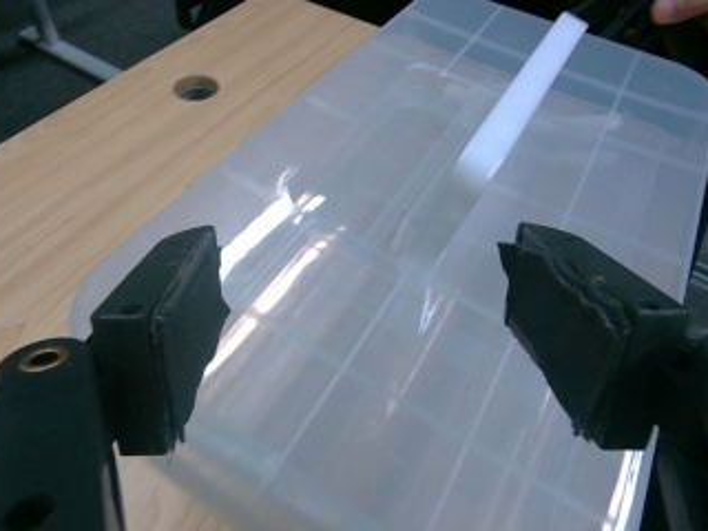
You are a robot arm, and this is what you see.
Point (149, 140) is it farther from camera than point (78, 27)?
no
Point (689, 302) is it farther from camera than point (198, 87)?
yes
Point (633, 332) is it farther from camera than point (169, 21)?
no
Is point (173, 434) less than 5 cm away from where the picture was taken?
no
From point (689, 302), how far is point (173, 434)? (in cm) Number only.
139.1
